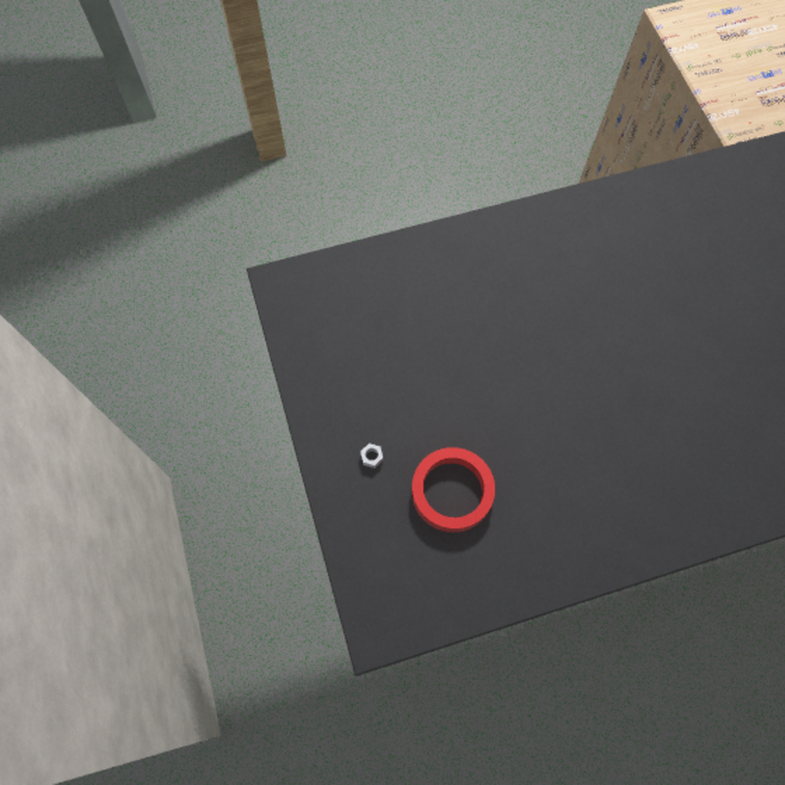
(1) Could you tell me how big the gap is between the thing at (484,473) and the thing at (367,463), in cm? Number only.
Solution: 4.5
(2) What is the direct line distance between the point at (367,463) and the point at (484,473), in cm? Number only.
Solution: 14.6
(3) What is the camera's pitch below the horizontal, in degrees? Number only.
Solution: 68
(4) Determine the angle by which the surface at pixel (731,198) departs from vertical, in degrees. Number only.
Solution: 90
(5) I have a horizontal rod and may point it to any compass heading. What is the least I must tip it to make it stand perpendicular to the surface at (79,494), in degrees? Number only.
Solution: 0
